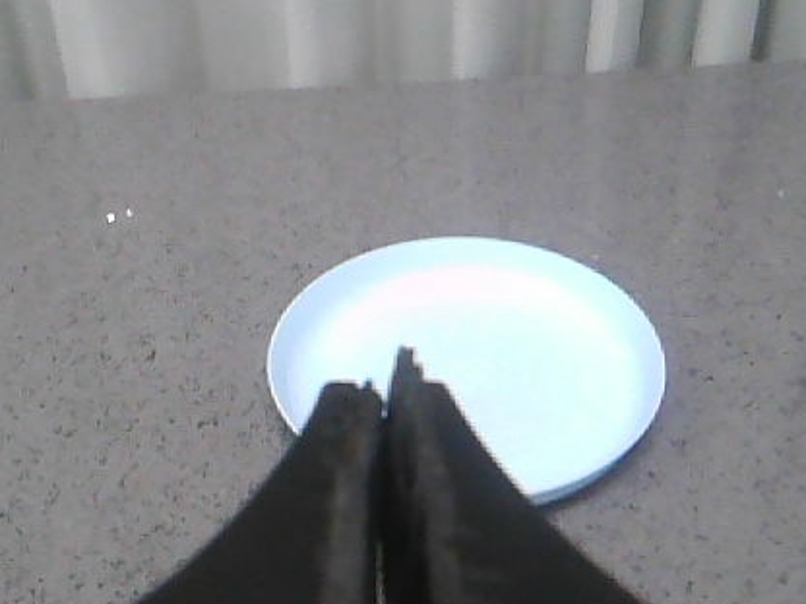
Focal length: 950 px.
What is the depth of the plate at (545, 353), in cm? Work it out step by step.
Physical span ≈ 18.3 cm
Edges: (292, 302), (656, 409)
Span in the image = √((656 − 292)² + (409 − 302)²) = 379 px
Distance = focal length × physical span ÷ span in the image = 950 × 18.3 ÷ 379 = 45.9 cm
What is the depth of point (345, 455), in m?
0.098
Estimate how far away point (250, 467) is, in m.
0.417
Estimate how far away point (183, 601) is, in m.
0.070
